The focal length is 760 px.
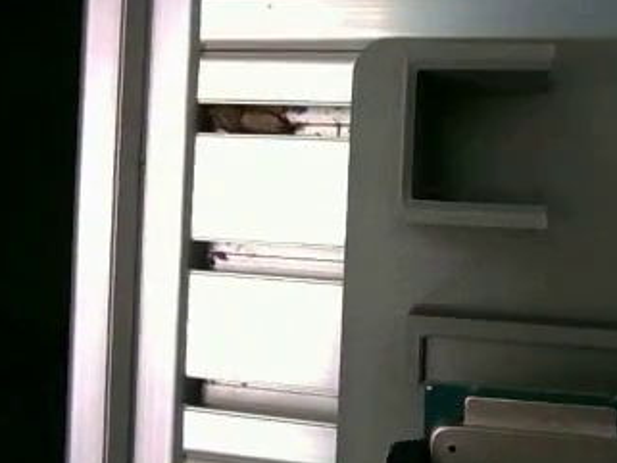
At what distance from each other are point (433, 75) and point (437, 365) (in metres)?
0.072

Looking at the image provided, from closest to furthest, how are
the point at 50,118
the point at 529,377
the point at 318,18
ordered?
the point at 529,377 → the point at 318,18 → the point at 50,118

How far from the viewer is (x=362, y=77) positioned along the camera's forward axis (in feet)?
0.671

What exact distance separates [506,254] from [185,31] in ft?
0.358

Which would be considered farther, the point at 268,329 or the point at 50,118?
the point at 50,118

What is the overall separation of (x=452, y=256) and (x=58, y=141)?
0.992m

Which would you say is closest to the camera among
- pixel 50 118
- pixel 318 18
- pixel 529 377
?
pixel 529 377

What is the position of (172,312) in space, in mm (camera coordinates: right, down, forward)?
(-40, 23, 223)

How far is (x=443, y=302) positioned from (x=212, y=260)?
0.068 m

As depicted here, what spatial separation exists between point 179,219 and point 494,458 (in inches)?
4.31

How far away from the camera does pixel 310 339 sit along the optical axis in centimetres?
21.6

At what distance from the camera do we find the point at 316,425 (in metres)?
0.217

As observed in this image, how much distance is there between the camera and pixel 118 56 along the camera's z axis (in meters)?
0.220

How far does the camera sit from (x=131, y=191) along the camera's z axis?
0.225 metres

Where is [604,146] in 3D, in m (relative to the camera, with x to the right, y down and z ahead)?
(0.073, -0.021, 0.191)

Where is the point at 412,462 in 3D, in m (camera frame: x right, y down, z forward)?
(0.021, 0.048, 0.162)

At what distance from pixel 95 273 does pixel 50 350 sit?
969 millimetres

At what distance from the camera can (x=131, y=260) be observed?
227 mm

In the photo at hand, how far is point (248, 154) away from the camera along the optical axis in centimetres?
21.6

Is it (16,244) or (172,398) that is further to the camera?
(16,244)

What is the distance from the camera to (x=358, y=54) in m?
0.209

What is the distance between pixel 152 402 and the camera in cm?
22.6

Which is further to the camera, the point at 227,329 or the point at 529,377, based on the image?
the point at 227,329
